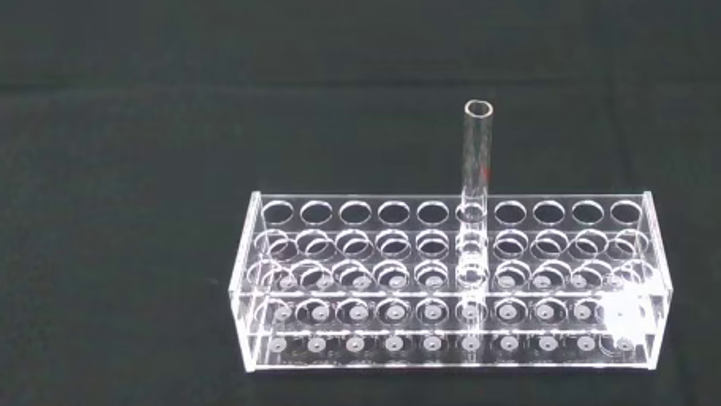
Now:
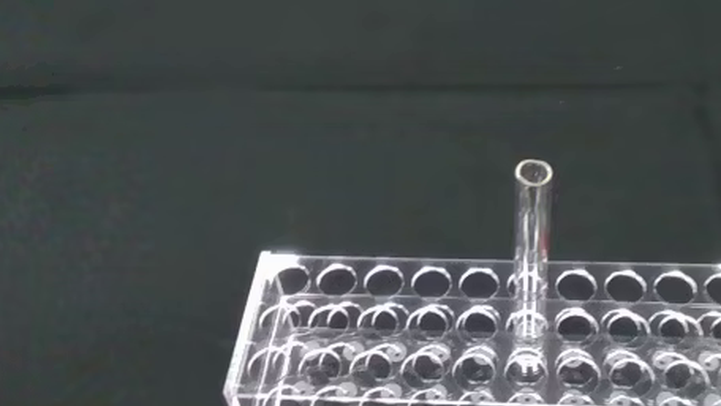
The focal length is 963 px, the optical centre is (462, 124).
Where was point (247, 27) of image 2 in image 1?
[219, 36]
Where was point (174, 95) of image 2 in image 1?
[157, 90]
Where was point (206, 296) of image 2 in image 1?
[196, 244]
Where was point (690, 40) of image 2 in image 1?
[597, 46]
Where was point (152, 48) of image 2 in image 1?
[135, 53]
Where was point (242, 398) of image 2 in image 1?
[242, 297]
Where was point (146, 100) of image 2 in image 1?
[132, 94]
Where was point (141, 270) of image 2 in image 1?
[138, 226]
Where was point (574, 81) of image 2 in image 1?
[503, 78]
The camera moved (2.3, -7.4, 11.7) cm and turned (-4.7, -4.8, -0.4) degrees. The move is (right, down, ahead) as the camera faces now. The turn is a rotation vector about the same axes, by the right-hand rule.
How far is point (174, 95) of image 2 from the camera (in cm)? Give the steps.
In image 1: (157, 90)
Lens distortion: small
With the camera's turn undone = (157, 90) rotated by (4.7, 4.8, 0.4) degrees = (243, 10)
Disparity in y = 10 - 95 = -85 px
Pixels from centre = 10 - 124 = -114 px
Depth = (focal length × move down - pixels from centre × move ahead) / disparity = (963 × (-7.4) - (-114) × 11.7) / (-85) = (-7126.2 - (-1333.8)) / (-85) = -5792.4 / (-85) = 68.1 cm
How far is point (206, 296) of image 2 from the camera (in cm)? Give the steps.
In image 1: (196, 244)
Lens distortion: small
With the camera's turn undone = (196, 244) rotated by (4.7, 4.8, 0.4) degrees = (282, 161)
Disparity in y = 161 - 296 = -135 px
Pixels from centre = 161 - 124 = 37 px
Depth = (focal length × move down - pixels from centre × move ahead) / disparity = (963 × (-7.4) - 37 × 11.7) / (-135) = (-7126.2 - 432.9) / (-135) = -7559.1 / (-135) = 56.0 cm
